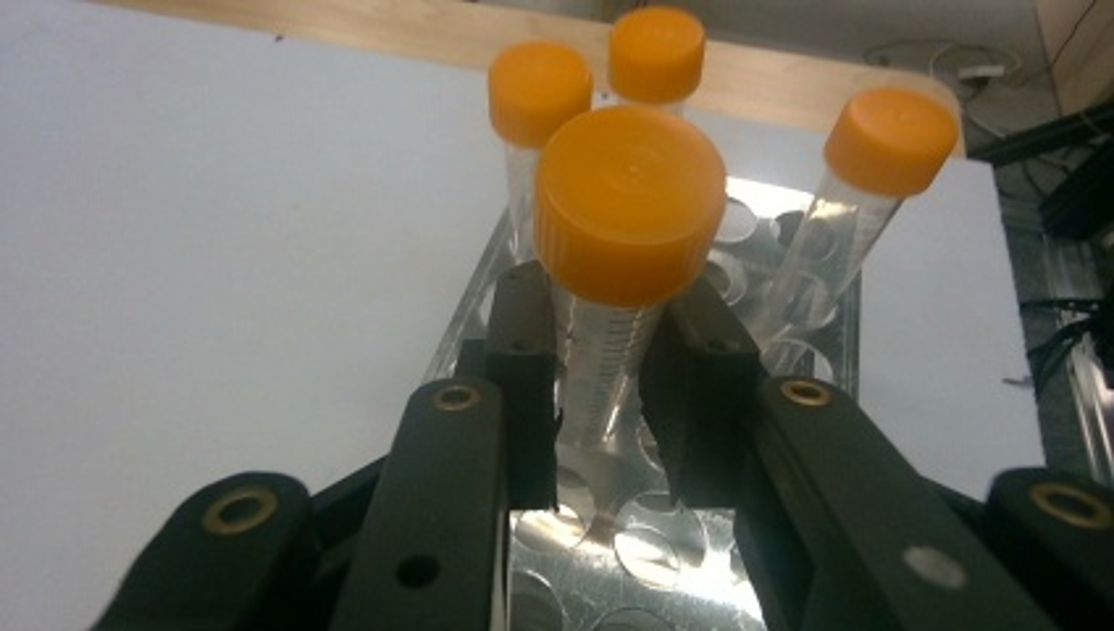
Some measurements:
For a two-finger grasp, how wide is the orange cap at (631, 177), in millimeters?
Around 20 mm, I'd say.
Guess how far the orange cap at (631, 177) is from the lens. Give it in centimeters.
I'd say 6.3 cm.
